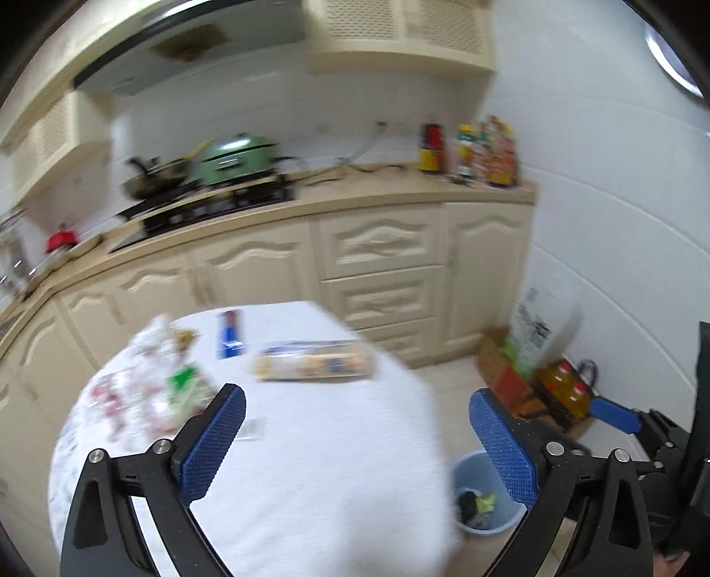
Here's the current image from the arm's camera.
Measured from the camera, the white-clothed table at pixel (337, 444) is 8.4 in away.
Checking point (280, 514) against point (546, 197), the one with less depth is point (280, 514).
The camera depth at point (220, 346) is 13.2 in.
